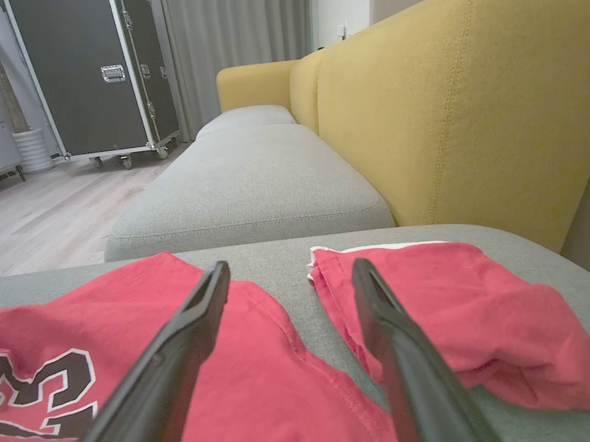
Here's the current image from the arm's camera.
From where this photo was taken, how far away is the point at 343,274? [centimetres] Approx. 22cm
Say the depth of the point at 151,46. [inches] Approx. 102in
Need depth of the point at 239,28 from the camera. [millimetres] Approx. 3037mm
